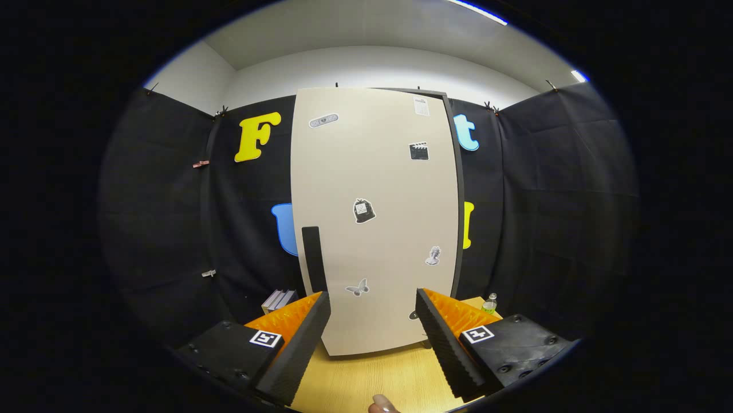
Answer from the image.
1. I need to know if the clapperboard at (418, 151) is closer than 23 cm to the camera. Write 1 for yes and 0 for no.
0
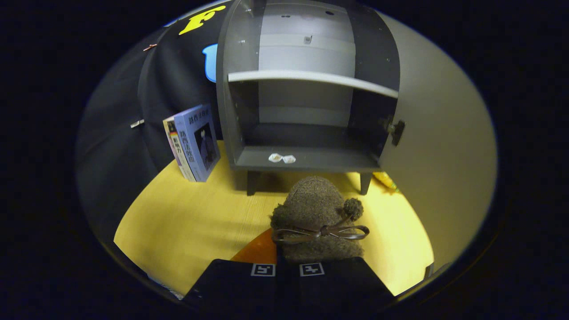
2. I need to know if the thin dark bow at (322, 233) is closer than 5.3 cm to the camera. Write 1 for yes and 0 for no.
0
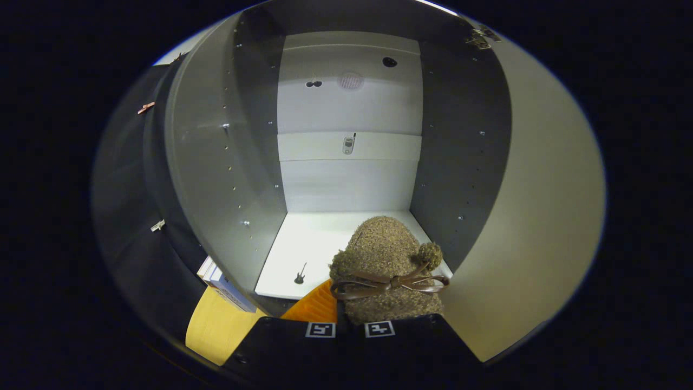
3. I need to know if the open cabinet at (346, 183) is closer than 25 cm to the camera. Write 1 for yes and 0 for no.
1
